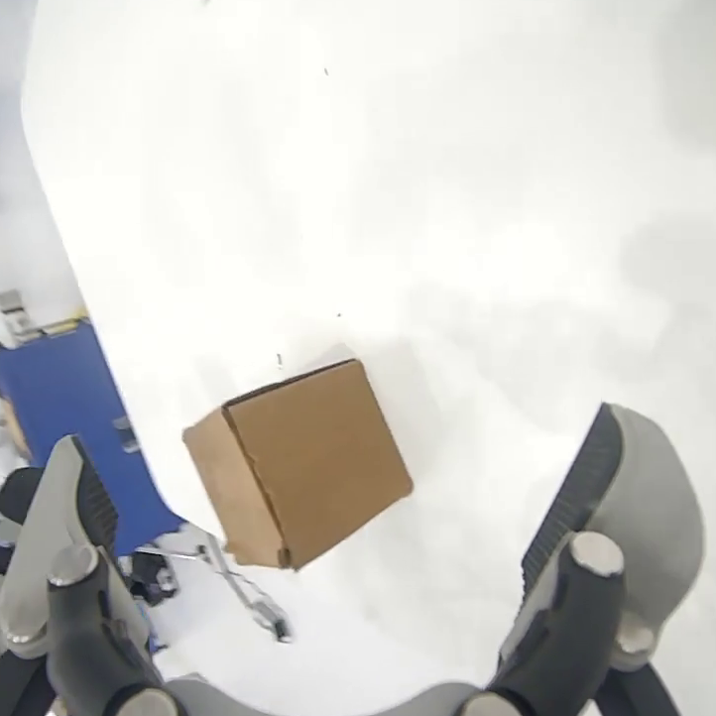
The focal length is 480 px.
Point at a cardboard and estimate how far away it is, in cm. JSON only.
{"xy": [298, 460], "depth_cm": 23.0}
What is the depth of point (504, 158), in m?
0.165
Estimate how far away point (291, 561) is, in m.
0.222
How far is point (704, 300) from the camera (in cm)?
13.5
